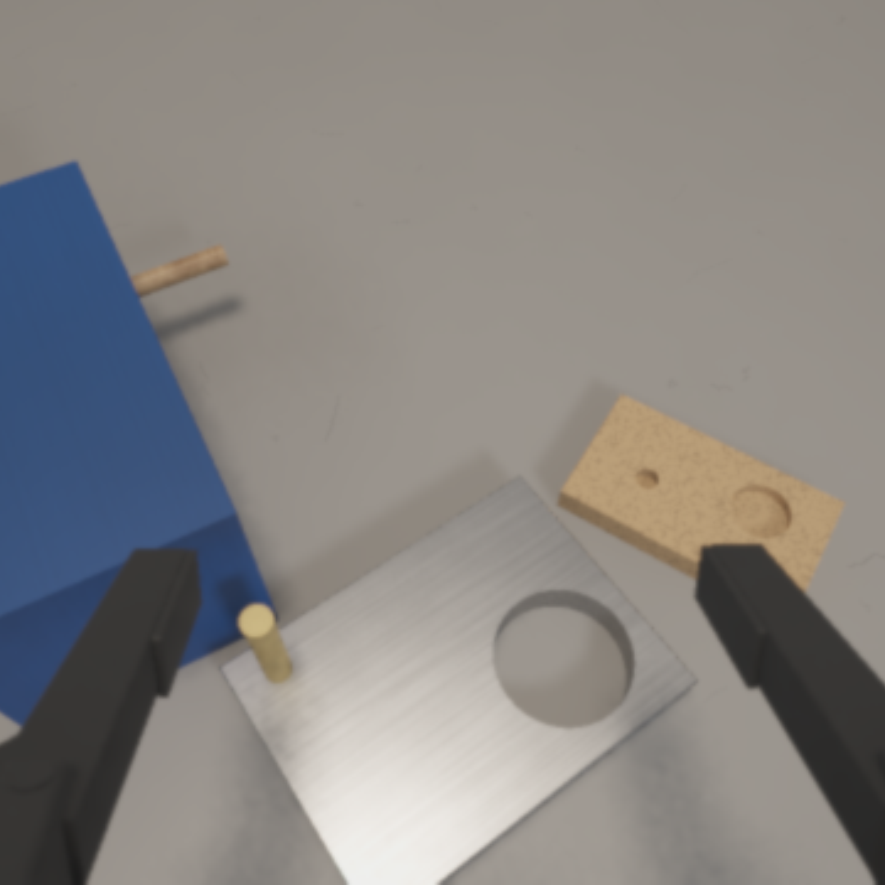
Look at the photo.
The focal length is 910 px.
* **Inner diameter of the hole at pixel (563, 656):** 3.8 cm
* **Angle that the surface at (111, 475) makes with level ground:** 0°
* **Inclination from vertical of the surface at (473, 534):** 90°
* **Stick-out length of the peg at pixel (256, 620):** 3.7 cm
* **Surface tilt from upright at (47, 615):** 0°
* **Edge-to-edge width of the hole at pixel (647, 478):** 0.7 cm
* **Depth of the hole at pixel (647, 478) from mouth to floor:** 0.4 cm
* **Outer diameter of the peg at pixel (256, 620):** 0.8 cm
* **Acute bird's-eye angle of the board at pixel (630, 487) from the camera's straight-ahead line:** 60°
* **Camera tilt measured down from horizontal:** 59°
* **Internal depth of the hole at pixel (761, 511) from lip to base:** 0.4 cm
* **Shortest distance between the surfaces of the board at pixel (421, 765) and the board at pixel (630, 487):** 0.8 cm
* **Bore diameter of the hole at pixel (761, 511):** 1.8 cm
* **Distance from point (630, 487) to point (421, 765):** 10.1 cm
